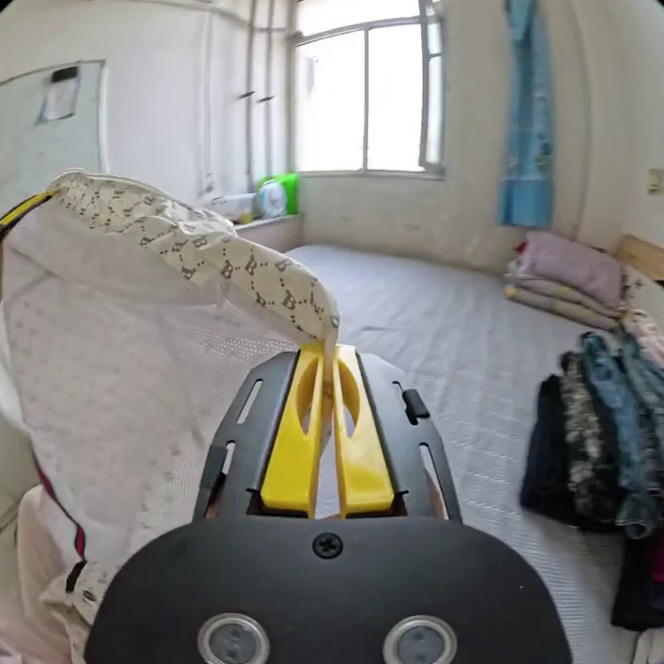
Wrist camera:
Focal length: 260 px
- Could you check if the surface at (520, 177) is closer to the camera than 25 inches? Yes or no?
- No
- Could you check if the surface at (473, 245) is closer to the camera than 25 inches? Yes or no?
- No
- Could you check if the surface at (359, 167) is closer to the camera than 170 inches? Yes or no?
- Yes
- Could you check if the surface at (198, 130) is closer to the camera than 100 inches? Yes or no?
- Yes
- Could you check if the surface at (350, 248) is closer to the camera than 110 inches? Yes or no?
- Yes
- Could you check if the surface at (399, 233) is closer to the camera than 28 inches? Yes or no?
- No
